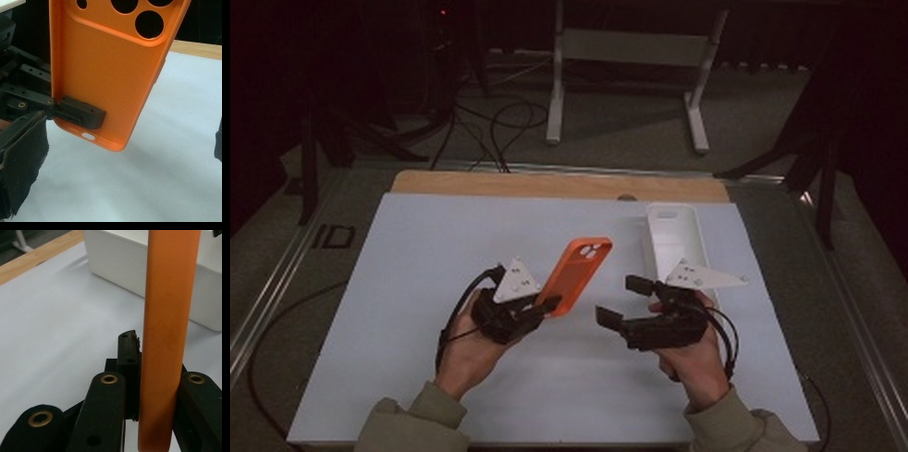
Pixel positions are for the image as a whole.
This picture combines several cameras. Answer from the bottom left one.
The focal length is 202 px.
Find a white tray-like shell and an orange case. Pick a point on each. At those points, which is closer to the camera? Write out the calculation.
White tray-like shell: pixel (203, 281), depth ≈ 24.5 cm
Orange case: pixel (166, 336), depth ≈ 6.5 cm
Compare the depths: 6.5 < 24.5
Closer to the camera: orange case
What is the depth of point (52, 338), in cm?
28.8
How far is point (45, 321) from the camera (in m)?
0.309
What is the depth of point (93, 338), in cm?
28.8
